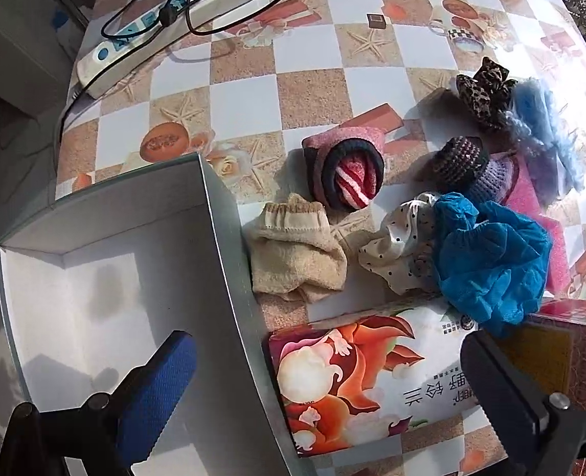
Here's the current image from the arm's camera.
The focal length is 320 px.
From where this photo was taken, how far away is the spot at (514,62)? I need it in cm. Around 27.3 centimetres
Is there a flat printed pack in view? Yep
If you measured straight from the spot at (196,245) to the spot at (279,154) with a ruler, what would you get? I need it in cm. Around 10.6 centimetres
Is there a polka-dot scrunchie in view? Yep
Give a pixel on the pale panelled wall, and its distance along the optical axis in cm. I can't spot any pale panelled wall.
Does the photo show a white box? Yep
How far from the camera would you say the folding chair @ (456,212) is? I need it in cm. I can't spot any folding chair.
